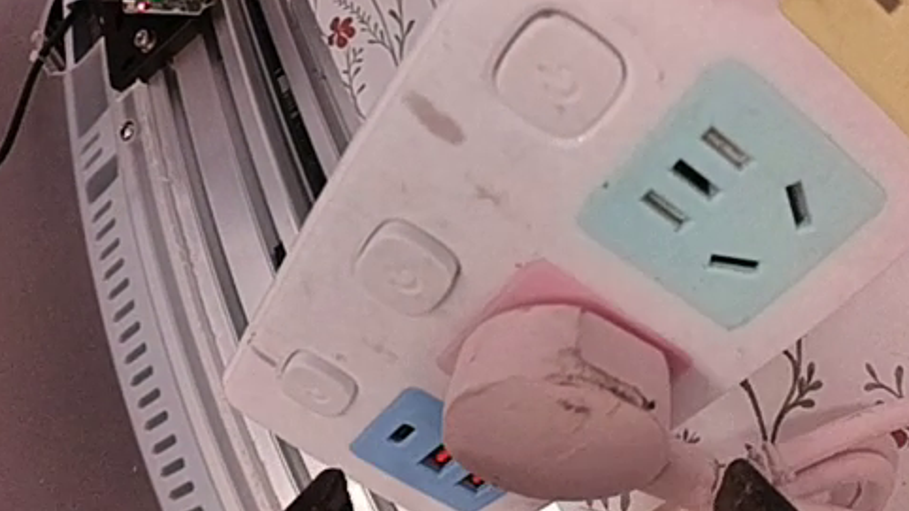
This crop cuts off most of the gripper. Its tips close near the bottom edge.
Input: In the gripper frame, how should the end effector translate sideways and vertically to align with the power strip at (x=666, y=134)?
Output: Right: 1.7 cm, up: 5.6 cm.
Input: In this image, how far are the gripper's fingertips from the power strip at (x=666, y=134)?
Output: Roughly 6.1 cm.
